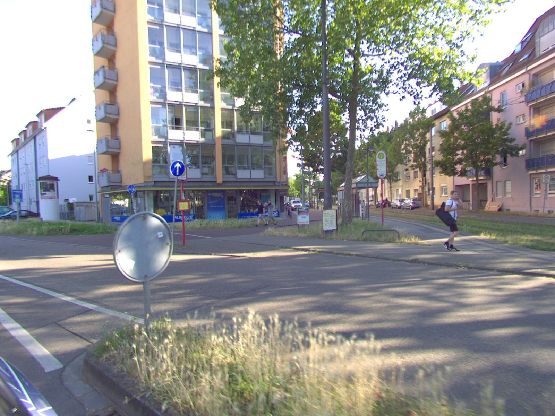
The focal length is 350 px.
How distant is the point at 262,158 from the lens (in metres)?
28.3

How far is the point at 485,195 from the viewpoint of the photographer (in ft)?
137

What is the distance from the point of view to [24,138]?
62932mm

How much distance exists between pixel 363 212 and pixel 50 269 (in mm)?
17803

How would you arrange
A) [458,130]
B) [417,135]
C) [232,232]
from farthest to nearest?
[417,135] > [458,130] > [232,232]

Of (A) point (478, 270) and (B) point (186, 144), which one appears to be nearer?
(A) point (478, 270)

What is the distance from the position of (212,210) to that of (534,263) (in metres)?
23.4

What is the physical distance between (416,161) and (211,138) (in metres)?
30.0

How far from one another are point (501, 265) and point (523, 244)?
447 cm

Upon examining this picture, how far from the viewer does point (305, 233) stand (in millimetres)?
16041

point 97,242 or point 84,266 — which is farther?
point 97,242

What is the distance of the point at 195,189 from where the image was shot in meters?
26.1

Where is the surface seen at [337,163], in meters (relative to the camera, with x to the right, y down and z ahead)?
(6.59, -4.74, 37.79)

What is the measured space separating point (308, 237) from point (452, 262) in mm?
7919

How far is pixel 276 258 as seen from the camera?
9.84m

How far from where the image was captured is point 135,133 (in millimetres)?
26915

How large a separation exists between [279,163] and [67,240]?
16.3 m

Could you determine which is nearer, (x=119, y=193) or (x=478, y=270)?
(x=478, y=270)

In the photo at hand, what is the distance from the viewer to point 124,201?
29634mm

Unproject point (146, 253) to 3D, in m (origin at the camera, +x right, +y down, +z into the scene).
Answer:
(-4.42, 1.52, 11.92)

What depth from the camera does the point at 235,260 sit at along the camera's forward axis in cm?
964

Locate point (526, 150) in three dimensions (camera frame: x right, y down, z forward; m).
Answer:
(21.38, -4.80, 28.91)

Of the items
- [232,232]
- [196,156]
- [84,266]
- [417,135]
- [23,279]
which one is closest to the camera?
[23,279]
